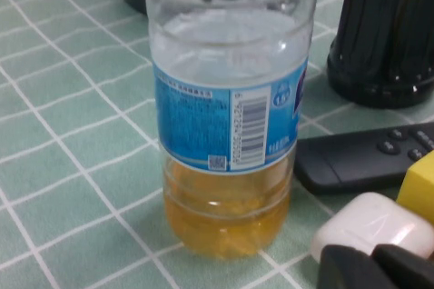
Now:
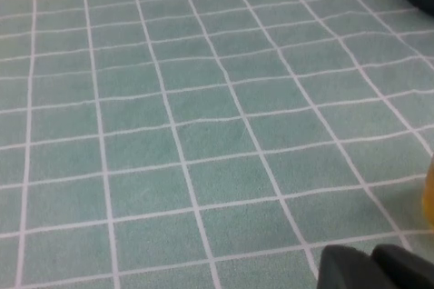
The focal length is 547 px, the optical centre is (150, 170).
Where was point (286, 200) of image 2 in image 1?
[41, 252]
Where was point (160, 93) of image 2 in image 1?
out of view
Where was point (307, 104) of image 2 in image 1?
[50, 138]
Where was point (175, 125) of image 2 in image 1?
out of view
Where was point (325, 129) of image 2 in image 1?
[71, 161]
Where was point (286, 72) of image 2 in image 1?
[25, 106]
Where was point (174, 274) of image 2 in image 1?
out of view
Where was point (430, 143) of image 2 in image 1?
hidden
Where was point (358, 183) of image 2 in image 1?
[109, 212]
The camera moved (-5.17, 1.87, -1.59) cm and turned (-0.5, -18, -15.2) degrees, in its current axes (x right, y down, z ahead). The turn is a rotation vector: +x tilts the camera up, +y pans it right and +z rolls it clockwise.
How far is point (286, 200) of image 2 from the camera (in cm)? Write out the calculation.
In image 1: (41, 252)
Lens distortion: small
Without the rotation = (41, 252) rotated by (0.5, 18, 15.2) degrees = (196, 237)
Shift in x = 196 - 286 = -90 px
Pixels from centre = 196 - 150 = 46 px
Depth = (focal length * move right - pixels from centre * move ahead) / shift = (547 * (-5.17) - 46 * (-1.59)) / (-90) = (-2827.99 - (-73.14)) / (-90) = -2754.85 / (-90) = 30.6 cm
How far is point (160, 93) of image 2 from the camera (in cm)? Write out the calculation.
In image 1: out of view, so can't triangulate
Estimated depth ~ 39.9 cm
